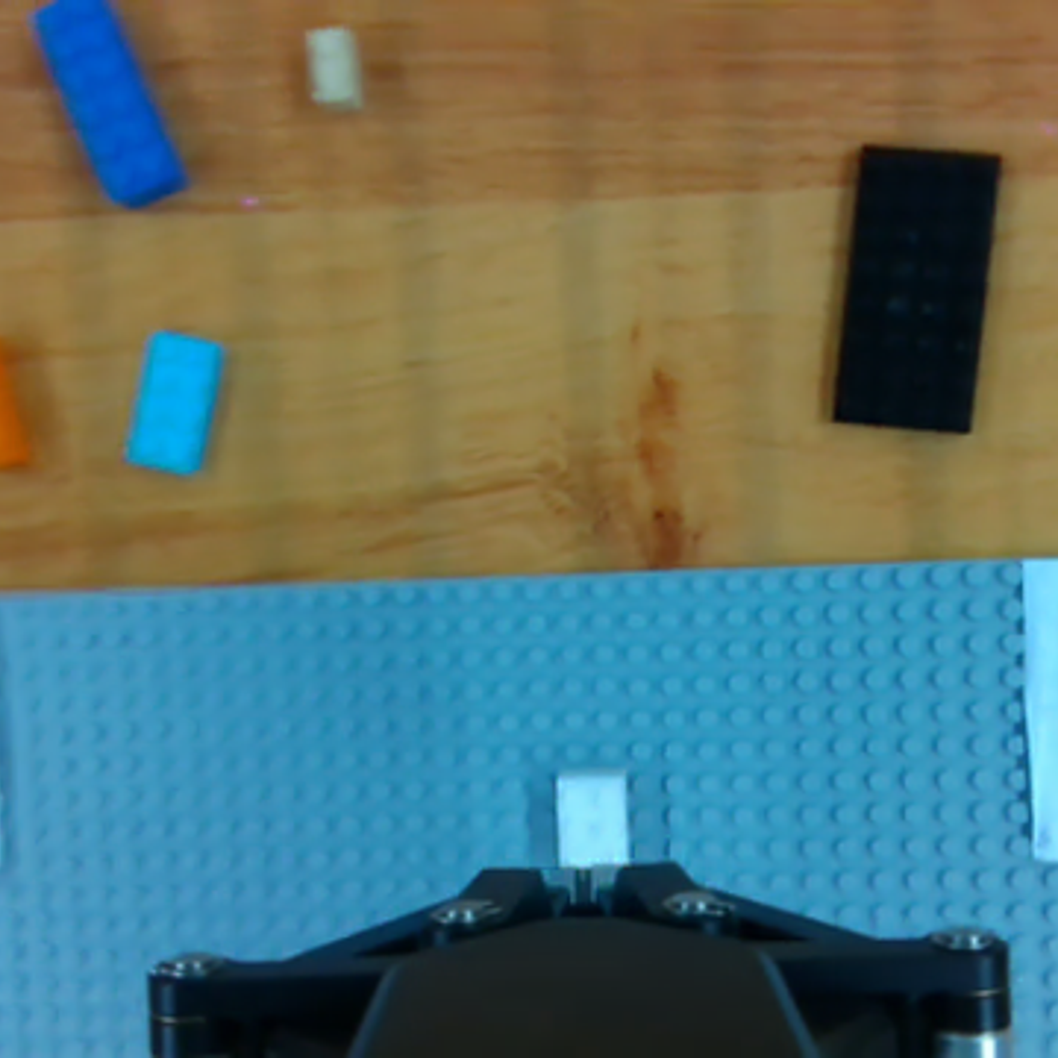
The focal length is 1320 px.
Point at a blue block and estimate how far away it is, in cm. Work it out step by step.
Pixel: (116, 116)
Edge pixels: (72, 116), (142, 85)
Size in the image = √((142 - 72)² + (116 - 85)²) = 77 px
True size ≈ 1.8 cm
Depth = focal length · true size / size in the image = 1320 · 1.8 / 77 = 30.9 cm
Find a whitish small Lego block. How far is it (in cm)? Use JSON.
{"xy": [336, 69], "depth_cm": 30.6}
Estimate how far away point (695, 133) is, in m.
0.312
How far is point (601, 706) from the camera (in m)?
0.321
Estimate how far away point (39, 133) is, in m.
0.322
